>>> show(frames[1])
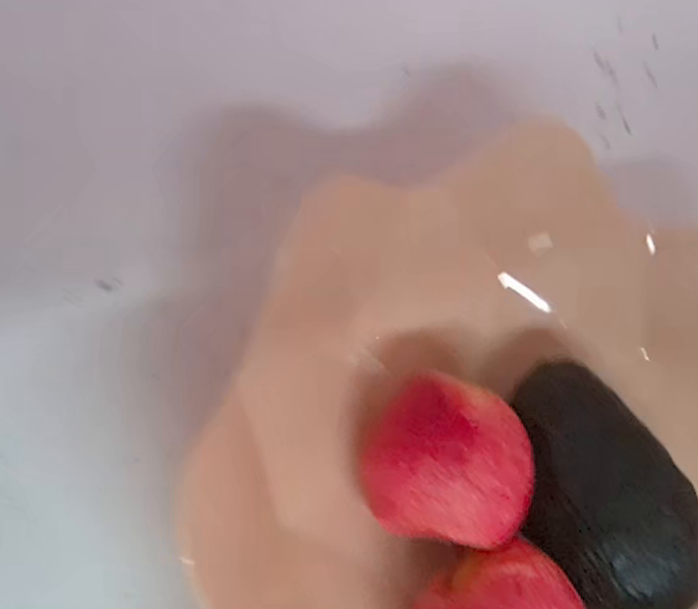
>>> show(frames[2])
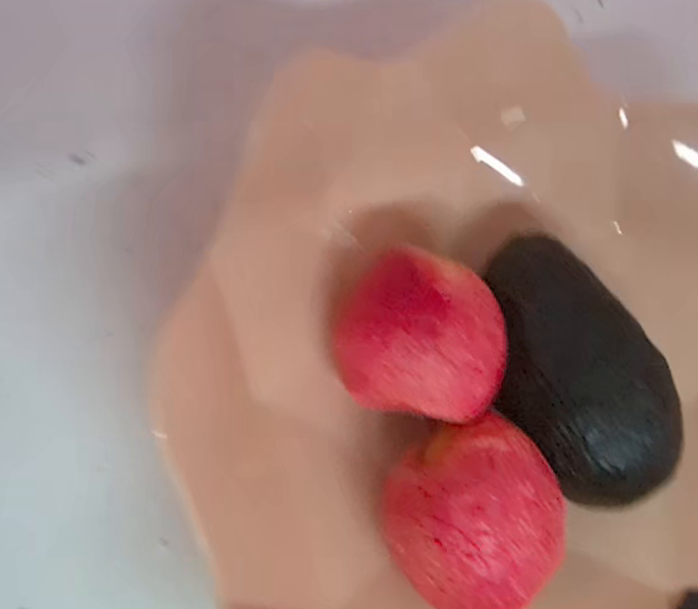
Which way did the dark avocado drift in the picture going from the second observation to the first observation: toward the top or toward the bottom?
toward the bottom
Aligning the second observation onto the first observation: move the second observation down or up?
down
